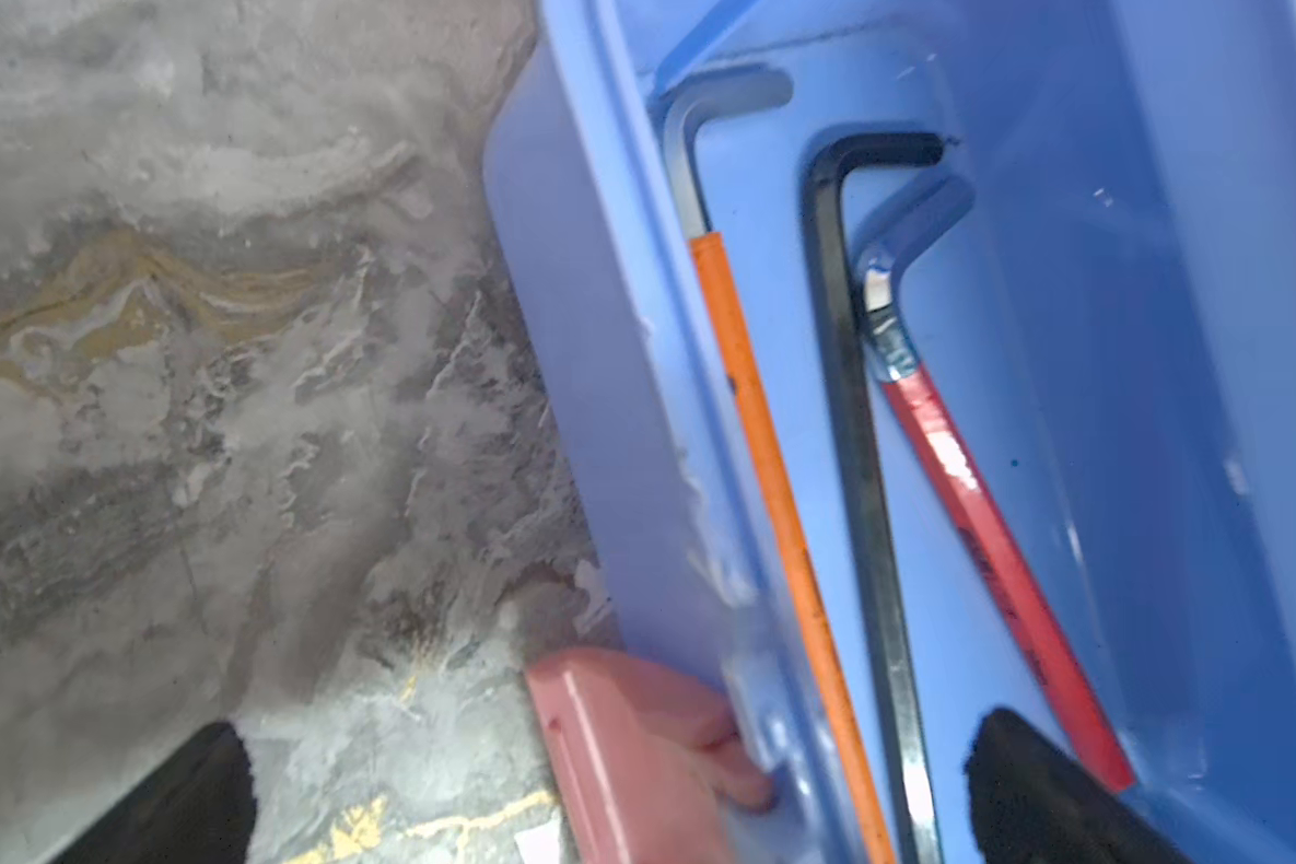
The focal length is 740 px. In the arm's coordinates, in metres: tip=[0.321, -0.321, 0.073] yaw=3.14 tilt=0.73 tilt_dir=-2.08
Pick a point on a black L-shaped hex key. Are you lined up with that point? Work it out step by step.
Black L-shaped hex key: at (857, 150)
Spot straight below the gripper: (484, 654)
Error right in the picture ≈ 0.092 m
Error up in the picture ≈ 0.108 m
Picture right, in the arm's axes = (cos(yaw), sin(yaw)) = (cos(3.14), sin(3.14)) = (-1.000, 0.002)
Picture up, in the arm's axes = (-sin(yaw), cos(yaw)) = (-0.002, -1.000)
Move = error right × picture right + error up × picture up = 0.092 × (-1.000, 0.002) + 0.108 × (-0.002, -1.000) = (-0.092, -0.108) m
Goal = tip + move = (0.321, -0.321) + (-0.092, -0.108) = (0.229, -0.429) m
Length of the move = √((-0.092)² + (-0.108)²) = 0.142 m
Lined up (within 0.02 m)? 0.142 ≥ 0.02, so no
